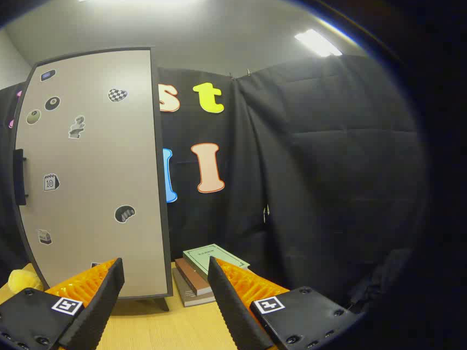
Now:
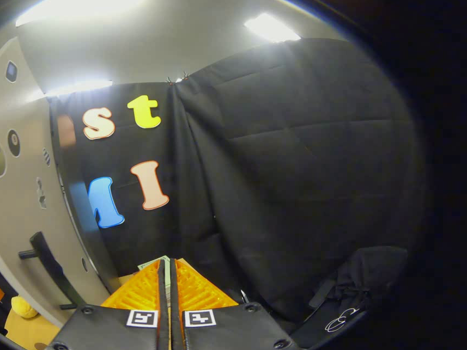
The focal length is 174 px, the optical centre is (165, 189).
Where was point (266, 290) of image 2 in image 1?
hidden
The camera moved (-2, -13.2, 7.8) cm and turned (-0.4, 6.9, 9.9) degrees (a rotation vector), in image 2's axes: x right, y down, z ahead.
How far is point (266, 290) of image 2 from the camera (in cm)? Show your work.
In image 1: hidden, so can't triangulate
Depth by eye ≈ 81.8 cm
